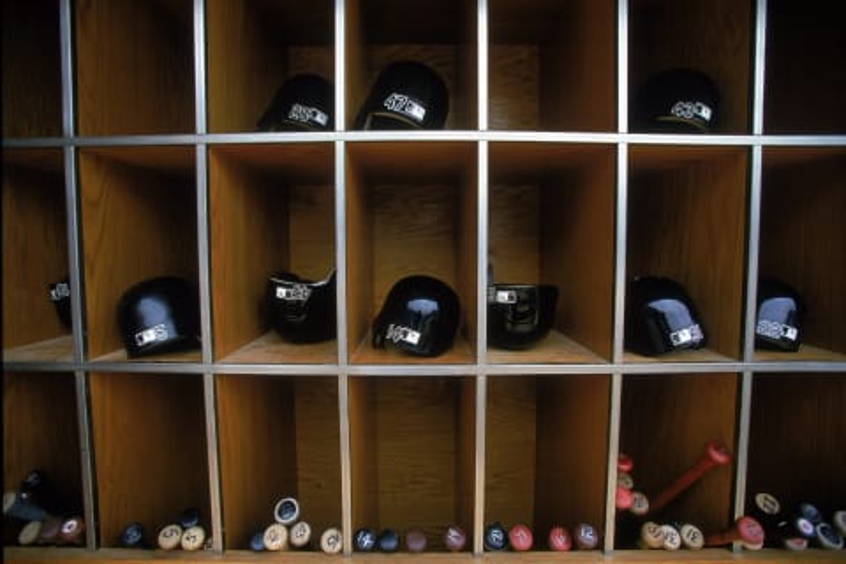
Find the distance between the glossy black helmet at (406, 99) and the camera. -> about 113.5cm
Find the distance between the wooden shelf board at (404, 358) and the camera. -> about 110.7cm
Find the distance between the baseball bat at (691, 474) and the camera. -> about 113.0cm
